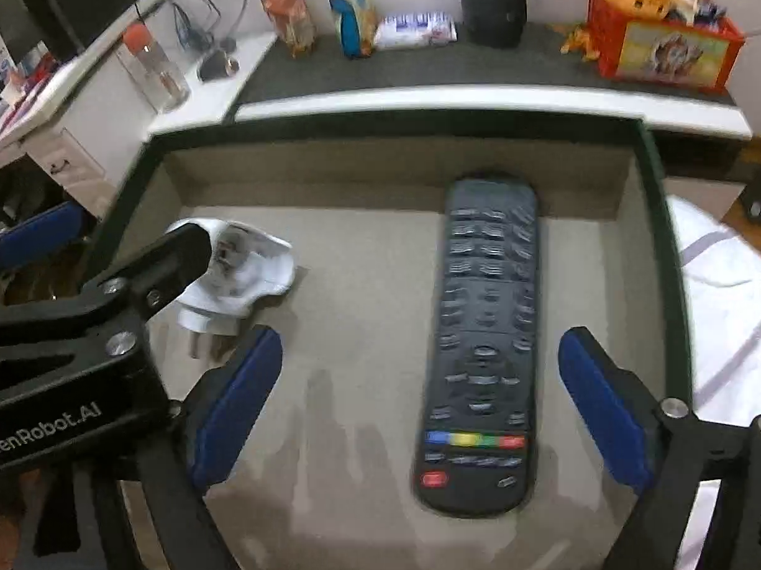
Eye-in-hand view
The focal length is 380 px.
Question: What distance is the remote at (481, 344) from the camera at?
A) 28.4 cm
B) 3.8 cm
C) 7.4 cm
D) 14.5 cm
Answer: D)

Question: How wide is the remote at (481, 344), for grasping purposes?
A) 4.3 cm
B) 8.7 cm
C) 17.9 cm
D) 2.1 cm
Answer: A)

